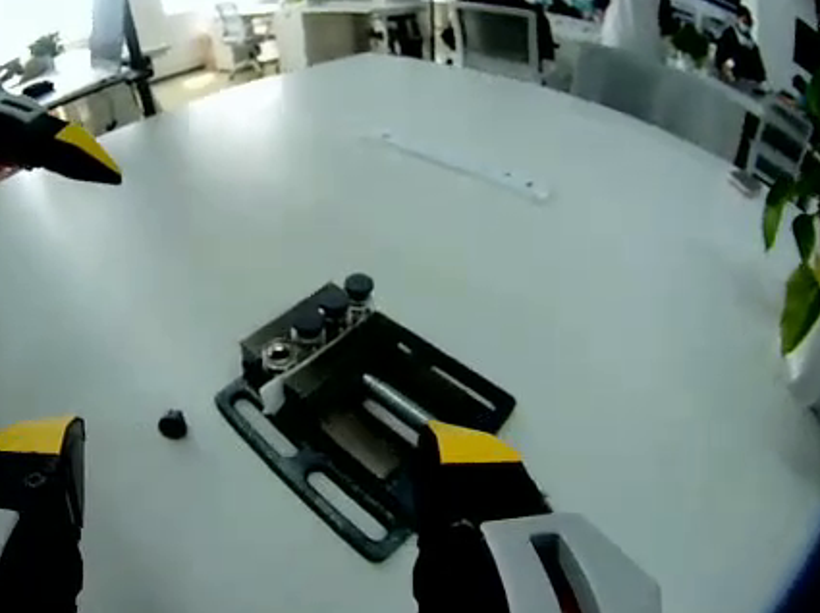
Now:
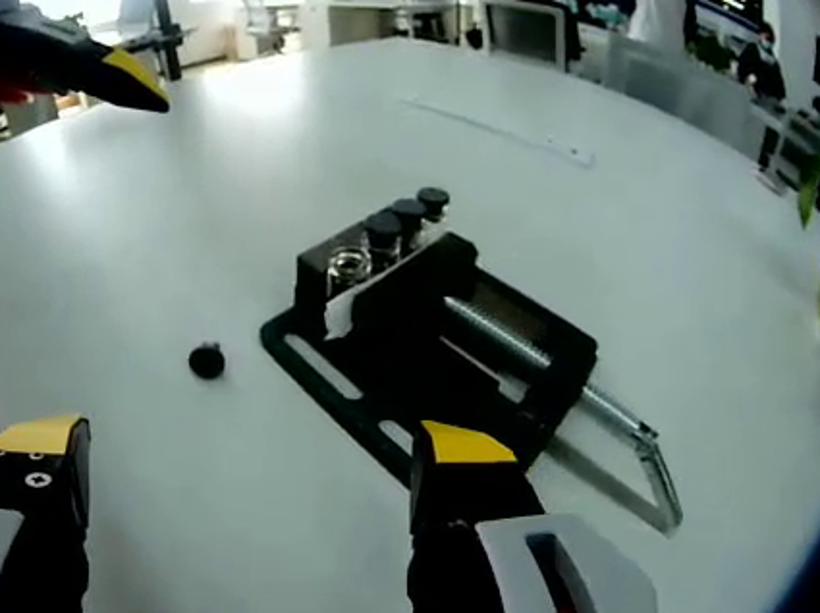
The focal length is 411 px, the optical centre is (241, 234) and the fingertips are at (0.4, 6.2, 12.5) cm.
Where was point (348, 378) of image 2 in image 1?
[287, 438]
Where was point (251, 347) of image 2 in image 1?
[209, 412]
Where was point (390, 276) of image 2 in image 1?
[317, 359]
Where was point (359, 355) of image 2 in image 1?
[294, 421]
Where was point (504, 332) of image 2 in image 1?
[413, 405]
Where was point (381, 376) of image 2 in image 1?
[314, 436]
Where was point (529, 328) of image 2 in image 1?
[445, 393]
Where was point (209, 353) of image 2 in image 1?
[173, 421]
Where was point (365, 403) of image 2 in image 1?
[300, 460]
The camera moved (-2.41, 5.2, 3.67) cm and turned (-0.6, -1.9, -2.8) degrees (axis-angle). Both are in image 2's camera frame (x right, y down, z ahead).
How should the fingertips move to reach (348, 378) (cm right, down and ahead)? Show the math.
In image 1: (287, 438)
Lens distortion: too large to triangulate
Depth ≈ 19.2 cm
Right of the camera ≈ 5.3 cm
Down from the camera ≈ 7.3 cm
Offset = (right, down, depth) - fingertips = (5.3, 7.3, 19.2) - (0.4, 6.2, 12.5) = (4.9, 1.1, 6.7) cm
Between the fingers? no
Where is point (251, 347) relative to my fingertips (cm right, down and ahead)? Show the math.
In image 1: (209, 412)
Lens distortion: too large to triangulate
Depth ≈ 21.9 cm
Right of the camera ≈ 0.6 cm
Down from the camera ≈ 6.2 cm
Offset = (right, down, depth) - fingertips = (0.6, 6.2, 21.9) - (0.4, 6.2, 12.5) = (0.2, 0.0, 9.4) cm
Between the fingers? no
